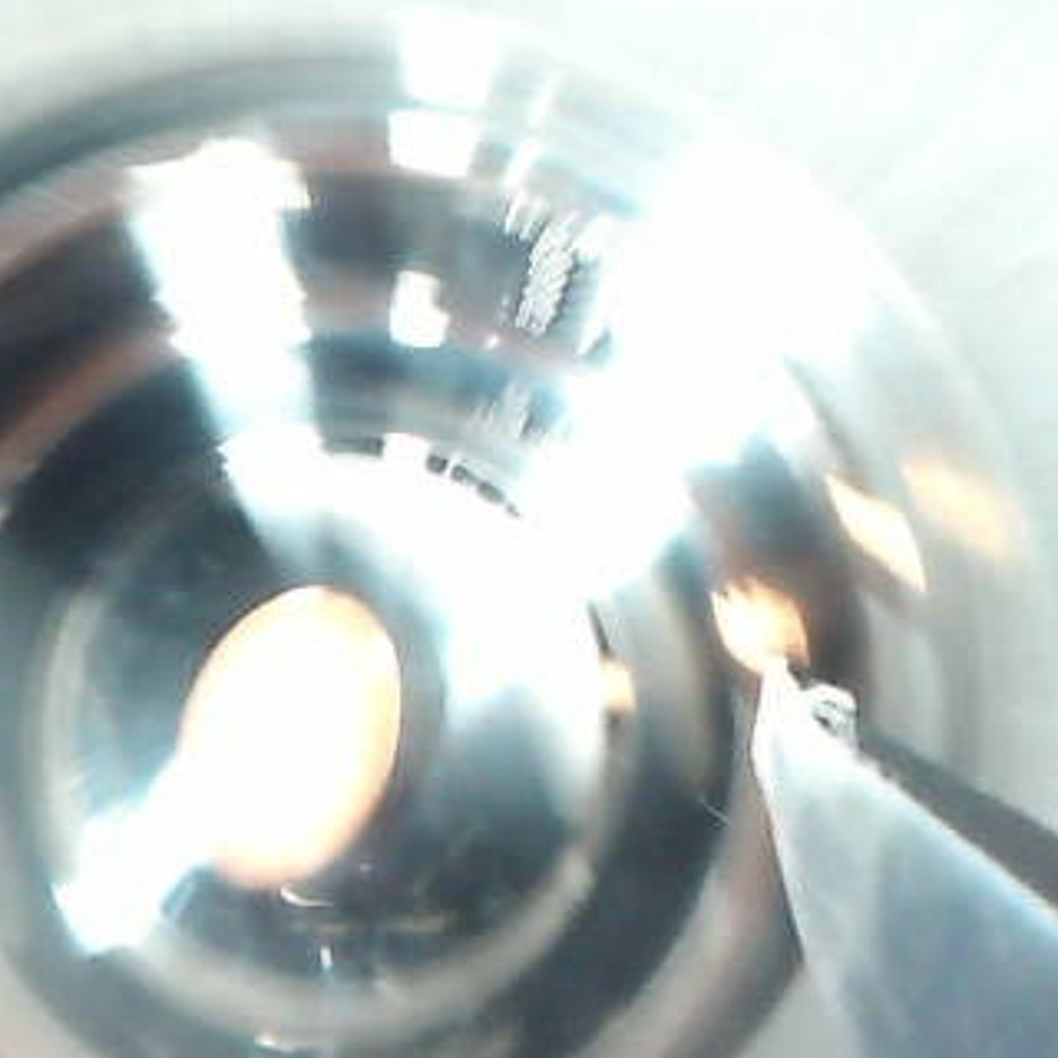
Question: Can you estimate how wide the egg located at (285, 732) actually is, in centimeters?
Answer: About 5.0 cm across.

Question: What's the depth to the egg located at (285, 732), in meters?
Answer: It's about 0.340 m away.

